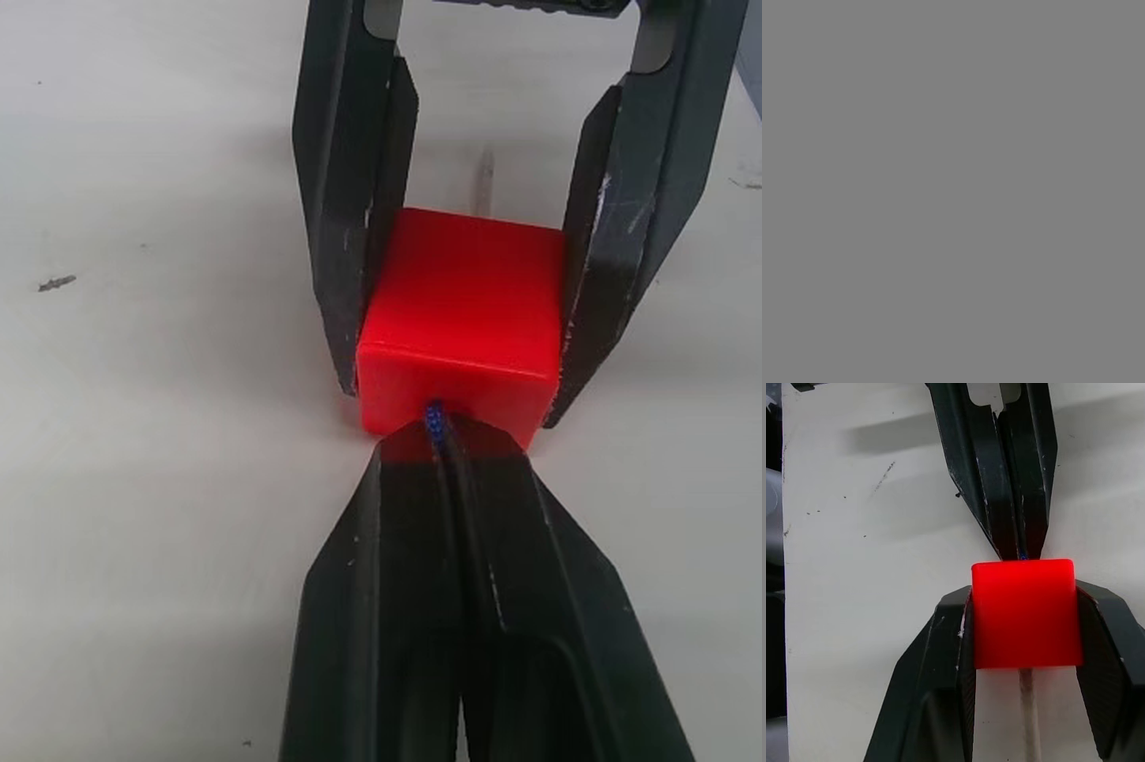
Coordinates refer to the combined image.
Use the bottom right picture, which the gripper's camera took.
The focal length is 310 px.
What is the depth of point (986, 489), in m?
0.095
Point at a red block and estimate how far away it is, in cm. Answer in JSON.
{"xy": [1025, 612], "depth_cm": 8.2}
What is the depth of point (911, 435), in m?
0.131
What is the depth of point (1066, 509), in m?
0.114
